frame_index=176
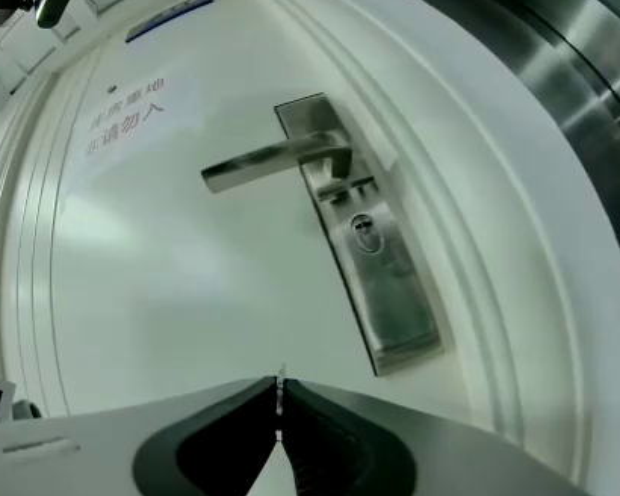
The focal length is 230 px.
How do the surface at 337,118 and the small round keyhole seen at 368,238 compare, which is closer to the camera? the small round keyhole seen at 368,238
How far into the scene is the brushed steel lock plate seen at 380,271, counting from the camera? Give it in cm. about 20.5 centimeters
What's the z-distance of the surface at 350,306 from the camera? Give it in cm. about 21.0 centimeters
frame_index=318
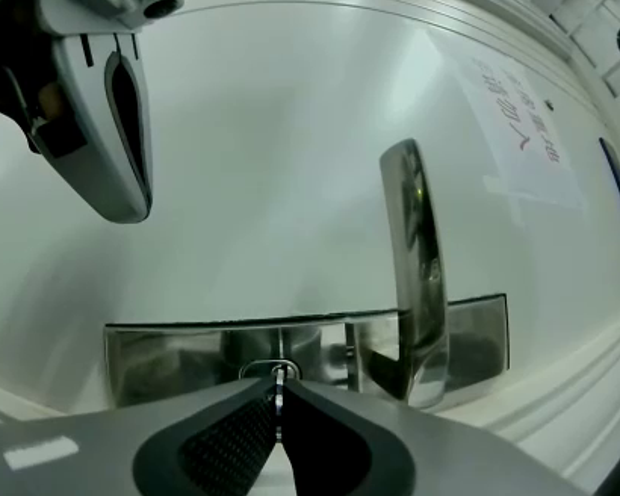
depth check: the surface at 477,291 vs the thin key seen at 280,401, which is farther the surface at 477,291
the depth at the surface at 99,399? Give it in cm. about 11.2 centimeters
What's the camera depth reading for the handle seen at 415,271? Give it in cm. about 10.1 centimeters
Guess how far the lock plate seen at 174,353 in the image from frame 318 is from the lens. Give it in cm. about 12.6 centimeters
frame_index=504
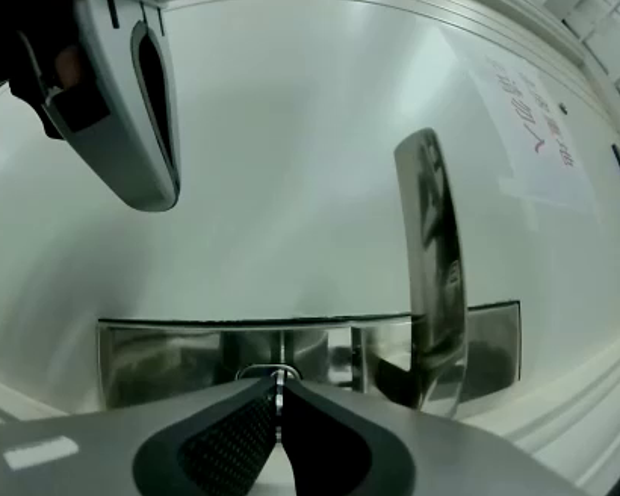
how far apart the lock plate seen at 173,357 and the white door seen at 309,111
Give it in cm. about 21.5 centimeters
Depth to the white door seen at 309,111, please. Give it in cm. about 18.3 centimeters
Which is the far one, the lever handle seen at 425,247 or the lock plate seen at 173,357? the lock plate
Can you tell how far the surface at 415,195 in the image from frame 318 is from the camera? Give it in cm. about 10.3 centimeters
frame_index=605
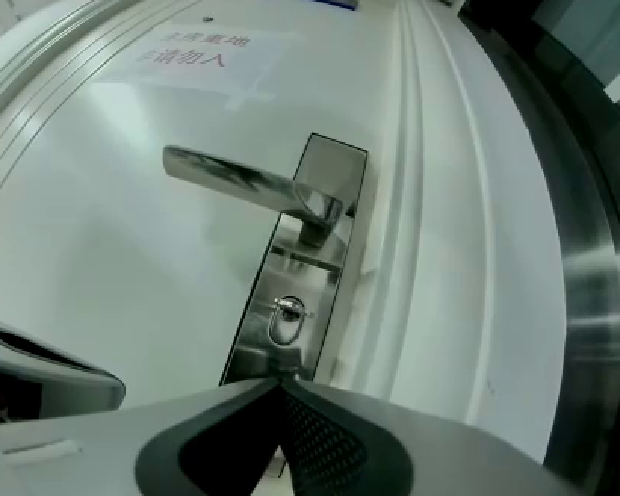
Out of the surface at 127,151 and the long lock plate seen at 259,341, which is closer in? the long lock plate seen at 259,341
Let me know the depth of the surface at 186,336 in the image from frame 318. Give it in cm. about 13.0 centimeters
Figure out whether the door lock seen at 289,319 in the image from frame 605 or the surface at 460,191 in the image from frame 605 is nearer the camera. the door lock seen at 289,319 in the image from frame 605
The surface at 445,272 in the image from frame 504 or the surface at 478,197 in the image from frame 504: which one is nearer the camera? the surface at 445,272 in the image from frame 504
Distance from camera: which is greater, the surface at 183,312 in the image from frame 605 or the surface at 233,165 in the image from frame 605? the surface at 183,312 in the image from frame 605
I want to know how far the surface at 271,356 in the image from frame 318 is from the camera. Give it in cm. about 13.1 centimeters
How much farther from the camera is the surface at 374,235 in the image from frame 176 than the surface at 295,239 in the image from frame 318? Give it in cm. 4.9 centimeters
